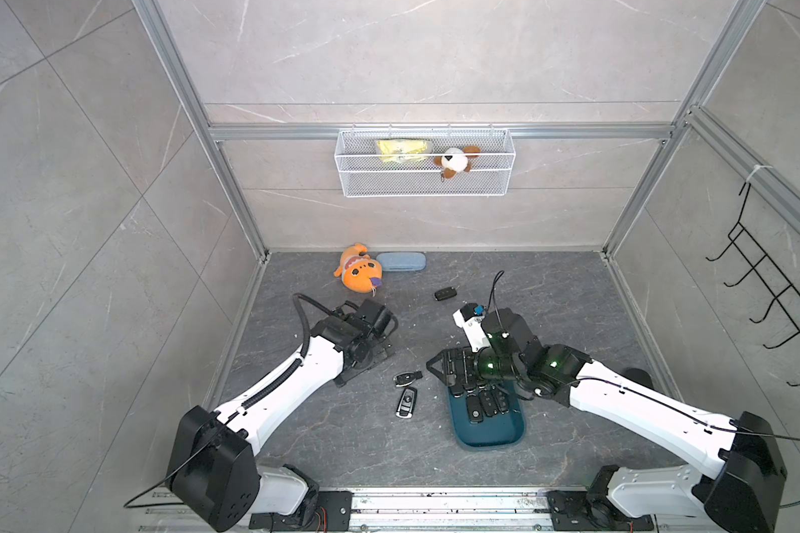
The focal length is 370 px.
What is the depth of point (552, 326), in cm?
104.6
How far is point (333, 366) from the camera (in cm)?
55.0
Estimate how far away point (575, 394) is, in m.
0.523
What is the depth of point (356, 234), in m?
1.221
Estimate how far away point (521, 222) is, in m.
1.189
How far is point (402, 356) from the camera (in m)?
0.985
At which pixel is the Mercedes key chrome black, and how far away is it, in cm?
(405, 378), 92.9 cm
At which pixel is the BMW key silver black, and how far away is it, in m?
(407, 400), 0.886 m
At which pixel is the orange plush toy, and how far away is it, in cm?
(360, 272), 106.2 cm
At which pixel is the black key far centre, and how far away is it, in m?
(448, 292), 1.105 m
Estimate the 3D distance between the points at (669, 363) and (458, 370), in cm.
73.3
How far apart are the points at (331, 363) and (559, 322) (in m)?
0.739
